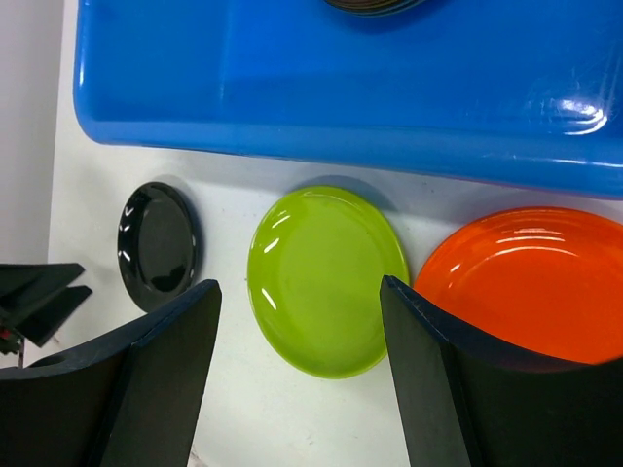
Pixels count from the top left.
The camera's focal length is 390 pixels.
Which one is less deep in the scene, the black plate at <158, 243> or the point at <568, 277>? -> point at <568, 277>
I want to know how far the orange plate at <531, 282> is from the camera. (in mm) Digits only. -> 225
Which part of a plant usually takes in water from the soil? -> The roots
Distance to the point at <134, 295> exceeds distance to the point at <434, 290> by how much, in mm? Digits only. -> 201
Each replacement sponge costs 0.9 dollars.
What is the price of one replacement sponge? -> 0.9 dollars
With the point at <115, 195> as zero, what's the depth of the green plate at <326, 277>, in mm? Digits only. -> -195
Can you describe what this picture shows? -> Black, green and orange plates lie on a white surface beside a blue plastic bin, with dark gripper fingers in the foreground.
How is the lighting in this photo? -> The scene is brightly lit, with shiny reflections on the glossy surfaces.
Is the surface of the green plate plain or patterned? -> Plain
